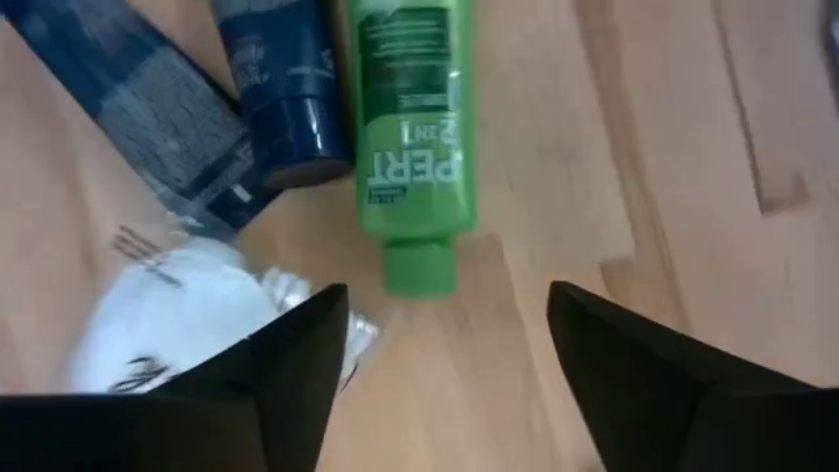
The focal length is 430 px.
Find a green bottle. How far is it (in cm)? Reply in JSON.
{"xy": [409, 125], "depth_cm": 11.6}
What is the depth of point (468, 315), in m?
0.146
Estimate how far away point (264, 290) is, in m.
0.132
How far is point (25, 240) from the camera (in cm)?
14.5
